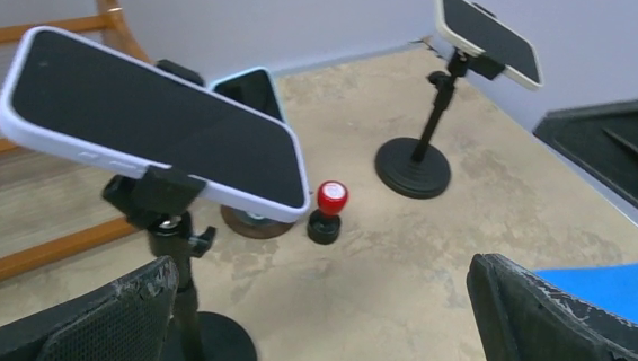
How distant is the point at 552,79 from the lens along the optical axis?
2.616ft

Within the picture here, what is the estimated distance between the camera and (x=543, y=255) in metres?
0.621

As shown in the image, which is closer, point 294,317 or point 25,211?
point 294,317

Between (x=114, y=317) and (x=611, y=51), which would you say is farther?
(x=611, y=51)

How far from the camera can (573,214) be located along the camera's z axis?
0.685m

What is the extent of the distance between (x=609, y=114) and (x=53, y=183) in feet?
1.859

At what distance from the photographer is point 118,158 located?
21.5 centimetres

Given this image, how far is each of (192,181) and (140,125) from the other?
37 mm

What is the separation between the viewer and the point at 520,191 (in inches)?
27.55

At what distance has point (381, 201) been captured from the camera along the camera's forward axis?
2.108ft

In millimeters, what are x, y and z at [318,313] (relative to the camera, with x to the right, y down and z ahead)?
(1, 141, 515)

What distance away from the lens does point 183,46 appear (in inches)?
27.47

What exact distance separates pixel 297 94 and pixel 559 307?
0.702 m

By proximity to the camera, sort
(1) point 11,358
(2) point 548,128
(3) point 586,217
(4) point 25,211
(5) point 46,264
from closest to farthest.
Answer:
(1) point 11,358, (2) point 548,128, (5) point 46,264, (4) point 25,211, (3) point 586,217

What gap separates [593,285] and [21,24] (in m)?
0.722

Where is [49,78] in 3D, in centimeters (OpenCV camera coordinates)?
(-11.6, -4.4, 21.9)

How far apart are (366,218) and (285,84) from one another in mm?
289

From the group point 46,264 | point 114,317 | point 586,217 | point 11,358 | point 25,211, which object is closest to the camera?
point 11,358

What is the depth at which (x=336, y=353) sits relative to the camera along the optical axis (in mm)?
487

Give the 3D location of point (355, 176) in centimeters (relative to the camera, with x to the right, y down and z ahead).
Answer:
(5.2, -0.5, 66.7)

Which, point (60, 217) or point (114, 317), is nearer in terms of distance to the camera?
point (114, 317)

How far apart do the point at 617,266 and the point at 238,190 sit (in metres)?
0.587

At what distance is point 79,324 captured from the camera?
0.099 metres
